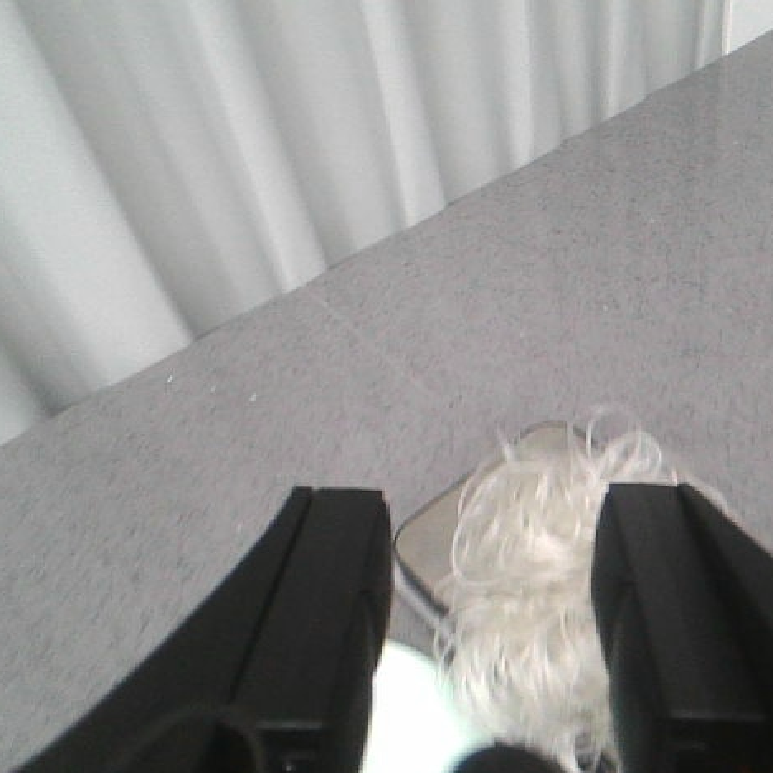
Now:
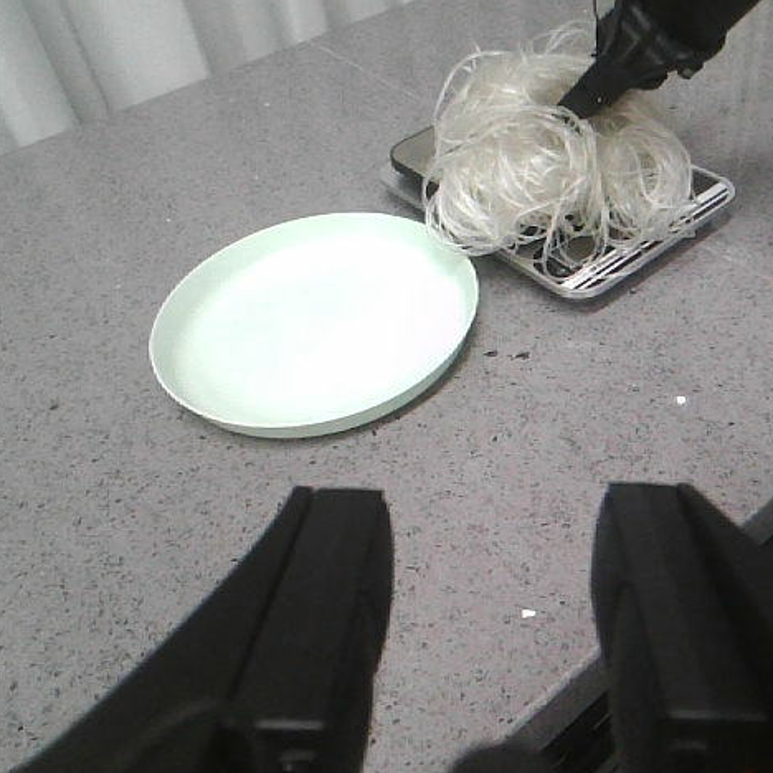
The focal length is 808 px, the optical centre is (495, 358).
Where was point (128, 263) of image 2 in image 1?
[81, 689]
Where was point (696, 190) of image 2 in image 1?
hidden
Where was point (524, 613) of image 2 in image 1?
out of view
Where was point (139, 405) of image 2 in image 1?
out of view
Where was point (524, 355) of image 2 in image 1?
out of view
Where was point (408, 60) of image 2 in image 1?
[415, 324]
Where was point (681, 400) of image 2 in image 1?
out of view
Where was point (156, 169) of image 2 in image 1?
[123, 508]
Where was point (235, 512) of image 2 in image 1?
out of view
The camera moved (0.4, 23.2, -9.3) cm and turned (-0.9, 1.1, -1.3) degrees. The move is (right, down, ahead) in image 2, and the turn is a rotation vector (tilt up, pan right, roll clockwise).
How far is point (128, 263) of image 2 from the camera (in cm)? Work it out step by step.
In image 1: (81, 689)
Lens distortion: small
Without the rotation = (81, 689) rotated by (0.9, -1.1, 1.3) degrees = (57, 668)
Parallax in y = 668 - 263 = 405 px
Pixels from centre = 668 - 358 = 310 px
Depth = (focal length * move down - pixels from centre * move ahead) / parallax = (808 * 23.2 - 310 * (-9.3)) / 405 = (18745.6 - (-2883)) / 405 = 21628.6 / 405 = 53.4 cm
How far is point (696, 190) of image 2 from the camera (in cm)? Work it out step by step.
In image 1: hidden, so can't triangulate
Estimated depth: about 50.5 cm
